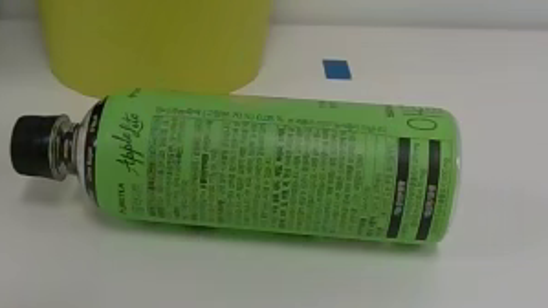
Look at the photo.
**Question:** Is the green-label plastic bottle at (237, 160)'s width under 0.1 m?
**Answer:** Yes.

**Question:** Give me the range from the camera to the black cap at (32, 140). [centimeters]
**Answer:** 34.2 cm.

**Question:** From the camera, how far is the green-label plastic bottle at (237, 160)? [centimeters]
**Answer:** 31.4 cm.

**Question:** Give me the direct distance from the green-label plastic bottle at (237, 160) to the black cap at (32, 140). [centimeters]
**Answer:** 10.1 cm.

